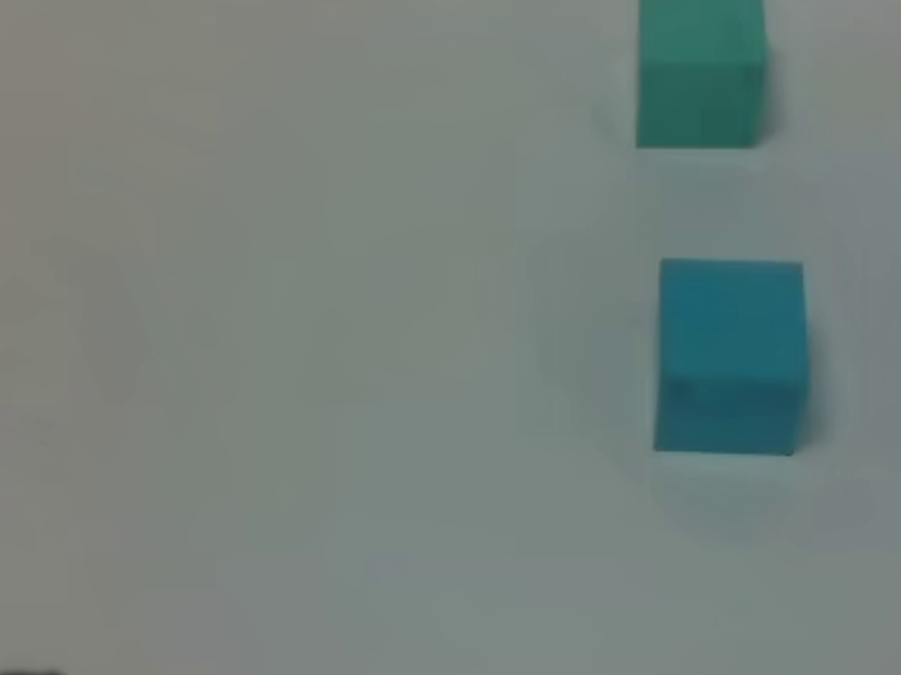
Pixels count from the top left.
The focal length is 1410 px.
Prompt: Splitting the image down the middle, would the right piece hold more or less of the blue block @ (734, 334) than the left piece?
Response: more

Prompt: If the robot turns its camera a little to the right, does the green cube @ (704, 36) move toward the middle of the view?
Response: yes

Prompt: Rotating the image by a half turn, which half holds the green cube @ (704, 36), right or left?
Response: left

